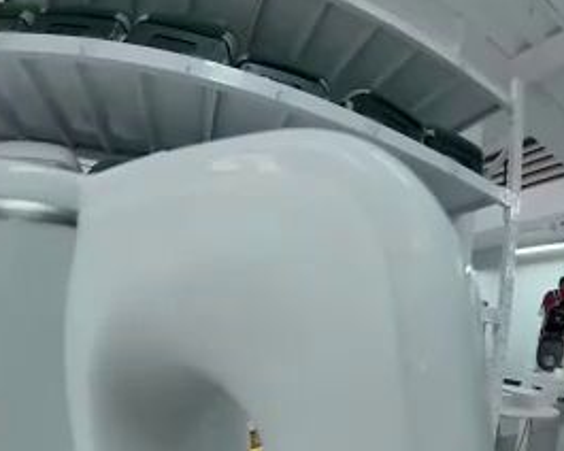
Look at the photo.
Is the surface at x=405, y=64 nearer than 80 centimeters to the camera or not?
No.
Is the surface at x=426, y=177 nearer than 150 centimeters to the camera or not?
Yes.
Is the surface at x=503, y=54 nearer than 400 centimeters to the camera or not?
Yes.
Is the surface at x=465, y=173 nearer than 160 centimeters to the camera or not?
Yes.
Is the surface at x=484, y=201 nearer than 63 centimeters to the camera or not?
No.
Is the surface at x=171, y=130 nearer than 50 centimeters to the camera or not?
No.
